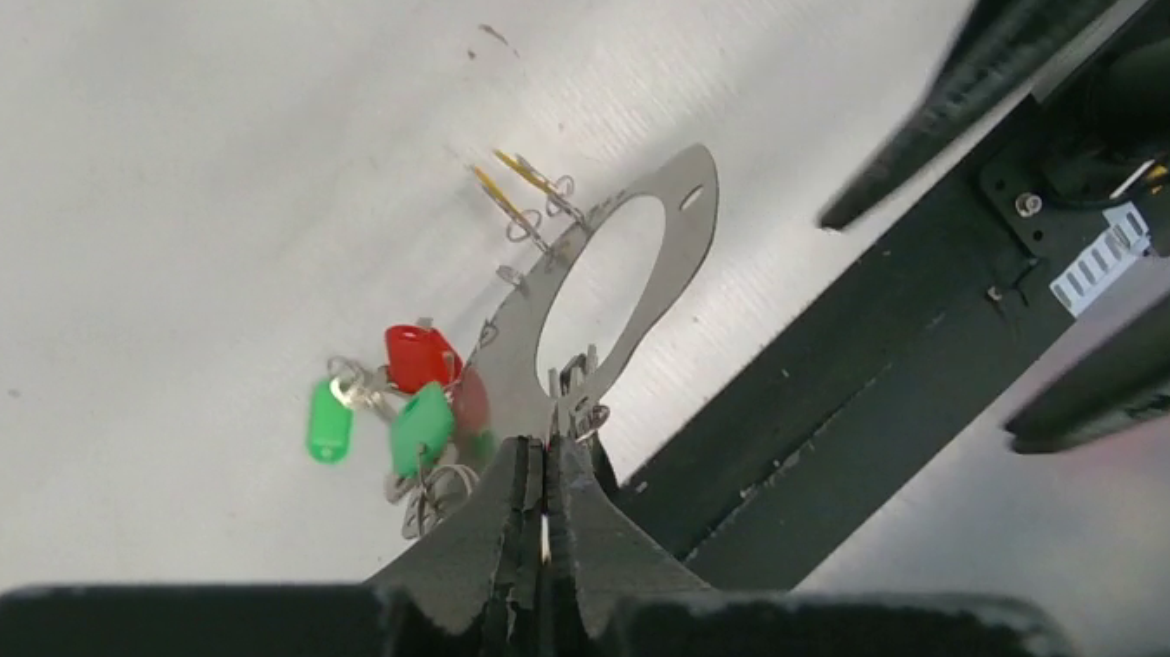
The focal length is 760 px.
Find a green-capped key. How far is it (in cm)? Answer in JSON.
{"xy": [331, 415], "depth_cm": 41.6}
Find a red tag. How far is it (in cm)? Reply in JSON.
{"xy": [423, 361], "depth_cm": 41.6}
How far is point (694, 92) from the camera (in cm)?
41.8
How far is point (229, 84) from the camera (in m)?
0.394
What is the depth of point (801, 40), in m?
0.420
